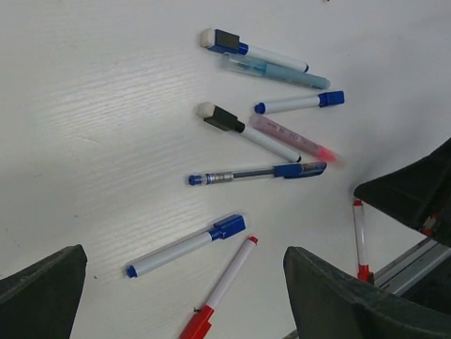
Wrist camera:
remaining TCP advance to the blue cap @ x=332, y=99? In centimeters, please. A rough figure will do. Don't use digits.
Twenty-two centimetres

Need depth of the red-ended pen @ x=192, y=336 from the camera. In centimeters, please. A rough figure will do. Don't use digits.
Twenty-nine centimetres

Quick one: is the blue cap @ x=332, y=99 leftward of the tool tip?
No

